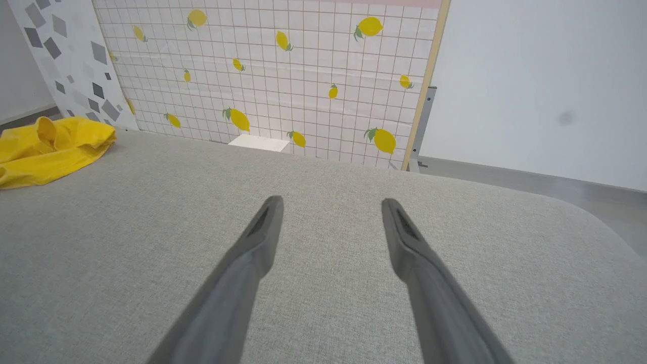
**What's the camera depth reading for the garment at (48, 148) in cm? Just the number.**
37.3

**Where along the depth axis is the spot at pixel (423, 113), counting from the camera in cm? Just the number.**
95.4

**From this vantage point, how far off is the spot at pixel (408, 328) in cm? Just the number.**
20.6

